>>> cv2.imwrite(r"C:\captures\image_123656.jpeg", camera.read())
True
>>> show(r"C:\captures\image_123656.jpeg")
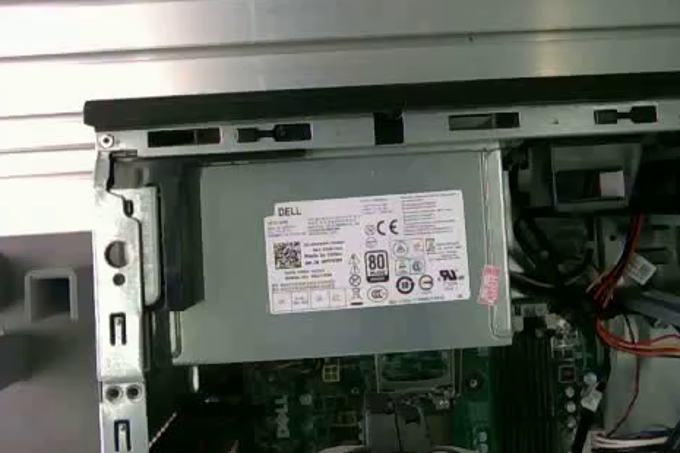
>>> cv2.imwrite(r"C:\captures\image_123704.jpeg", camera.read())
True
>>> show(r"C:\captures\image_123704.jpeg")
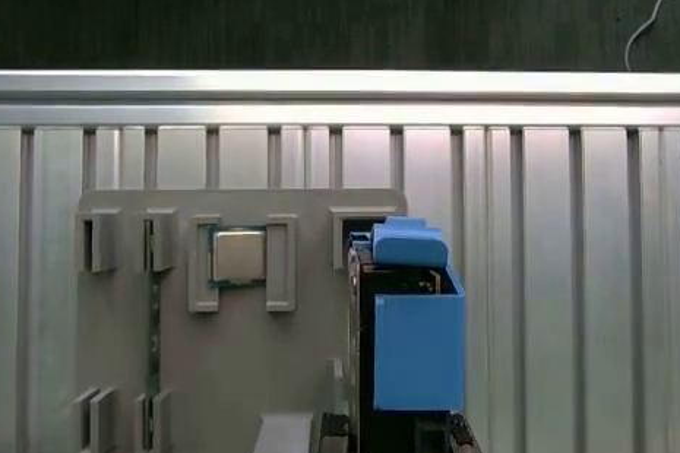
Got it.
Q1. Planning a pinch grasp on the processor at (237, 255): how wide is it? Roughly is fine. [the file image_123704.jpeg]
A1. 3 centimetres.

